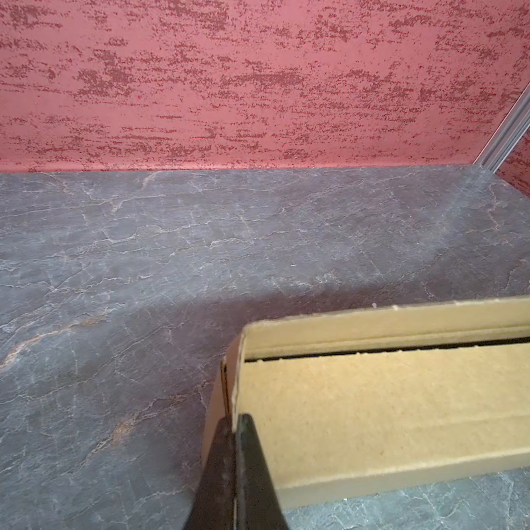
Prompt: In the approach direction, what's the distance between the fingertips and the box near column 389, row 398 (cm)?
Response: 1.6 centimetres or so.

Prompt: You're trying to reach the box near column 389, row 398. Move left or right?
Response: Hmm, right.

